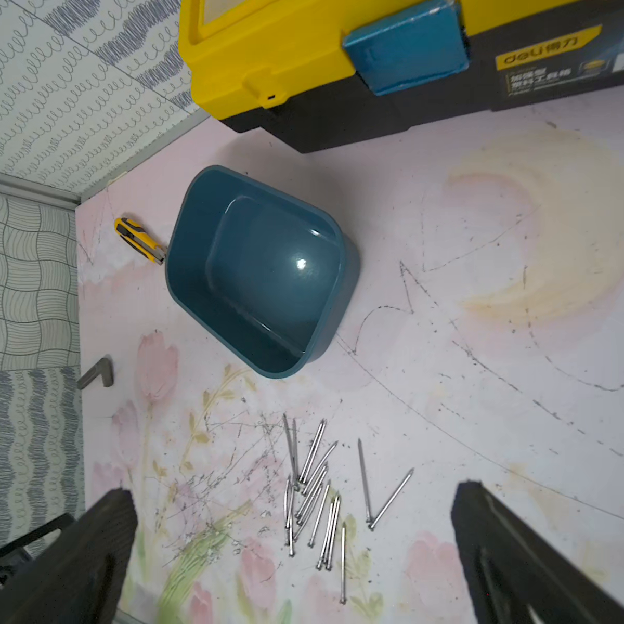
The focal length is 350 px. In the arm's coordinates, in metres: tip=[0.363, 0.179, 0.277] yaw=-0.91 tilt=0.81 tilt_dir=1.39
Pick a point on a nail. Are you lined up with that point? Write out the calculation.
Nail: at (411, 469)
Going straight down, the gripper lands at: (461, 396)
Error right in the picture: about -0.046 m
Error up in the picture: about -0.068 m
Picture right, in the arm's axes = (cos(yaw), sin(yaw)) = (cos(-0.91), sin(-0.91)) = (0.614, -0.790)
Picture up, in the arm's axes = (-sin(yaw), cos(yaw)) = (0.790, 0.614)
Move = error right * picture right + error up * picture up = -0.046 * (0.614, -0.790) + (-0.068) * (0.790, 0.614) = (-0.082, -0.005) m
Target = tip + move = (0.363, 0.179) + (-0.082, -0.005) = (0.281, 0.174) m
Distance to move = sqrt((-0.082)^2 + (-0.005)^2) = 0.082 m
Lined up (within 0.02 m)? 0.082 >= 0.02, so no
